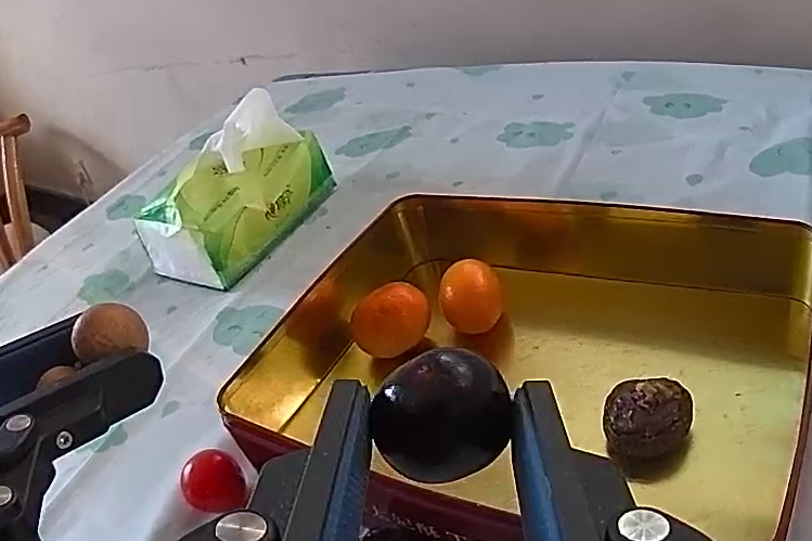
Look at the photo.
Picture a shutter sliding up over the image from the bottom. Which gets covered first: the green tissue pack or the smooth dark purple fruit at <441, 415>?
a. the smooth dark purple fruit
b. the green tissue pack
a.
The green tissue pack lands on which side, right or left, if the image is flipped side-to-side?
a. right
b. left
a.
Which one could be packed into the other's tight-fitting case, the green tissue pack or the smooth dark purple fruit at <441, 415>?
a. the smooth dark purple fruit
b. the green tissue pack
a.
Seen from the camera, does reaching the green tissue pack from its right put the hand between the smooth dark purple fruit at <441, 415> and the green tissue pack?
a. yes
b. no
a.
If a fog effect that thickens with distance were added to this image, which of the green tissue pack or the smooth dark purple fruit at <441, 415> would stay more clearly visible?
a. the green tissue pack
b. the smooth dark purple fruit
b.
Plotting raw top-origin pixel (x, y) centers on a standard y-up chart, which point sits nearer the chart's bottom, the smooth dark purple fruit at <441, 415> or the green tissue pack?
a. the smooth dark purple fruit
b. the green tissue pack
b.
